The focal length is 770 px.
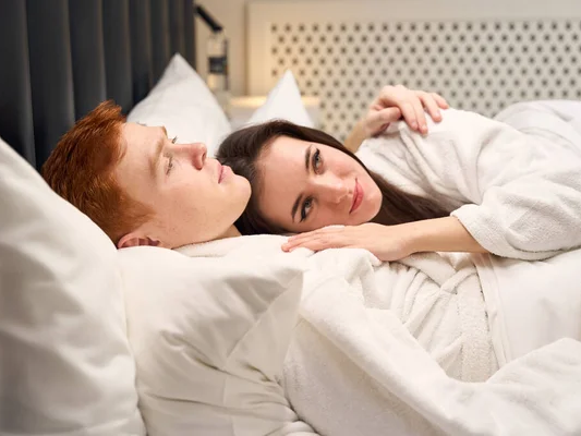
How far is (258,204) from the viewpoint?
1.49 meters

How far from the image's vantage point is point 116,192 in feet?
3.79

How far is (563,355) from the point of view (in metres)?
1.10

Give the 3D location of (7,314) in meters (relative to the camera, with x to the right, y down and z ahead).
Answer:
(-0.30, 0.10, 0.81)

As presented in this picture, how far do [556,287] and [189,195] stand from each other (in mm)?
630

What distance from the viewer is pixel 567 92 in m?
3.00

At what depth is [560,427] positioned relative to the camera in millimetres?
960

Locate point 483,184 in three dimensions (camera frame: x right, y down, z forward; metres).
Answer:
(0.37, -0.06, 1.49)

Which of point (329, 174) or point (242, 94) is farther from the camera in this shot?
point (242, 94)

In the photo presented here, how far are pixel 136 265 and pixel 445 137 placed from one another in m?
0.78

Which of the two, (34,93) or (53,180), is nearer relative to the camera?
(53,180)

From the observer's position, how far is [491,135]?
152 cm

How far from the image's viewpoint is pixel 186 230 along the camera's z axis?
125 centimetres

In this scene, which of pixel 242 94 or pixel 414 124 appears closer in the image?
pixel 414 124

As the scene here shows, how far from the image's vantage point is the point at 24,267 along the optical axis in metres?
0.80

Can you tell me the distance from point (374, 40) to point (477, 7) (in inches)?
16.4

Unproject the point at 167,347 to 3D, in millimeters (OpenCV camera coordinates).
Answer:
(-144, 151, 897)

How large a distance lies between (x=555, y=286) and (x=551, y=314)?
54mm

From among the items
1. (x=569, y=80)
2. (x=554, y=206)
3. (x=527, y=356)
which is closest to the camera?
(x=527, y=356)

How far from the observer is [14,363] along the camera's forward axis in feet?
2.67

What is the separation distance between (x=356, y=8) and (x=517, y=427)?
233cm

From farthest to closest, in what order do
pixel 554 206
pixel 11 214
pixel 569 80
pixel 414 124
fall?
pixel 569 80
pixel 414 124
pixel 554 206
pixel 11 214

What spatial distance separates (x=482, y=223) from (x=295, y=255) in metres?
0.35
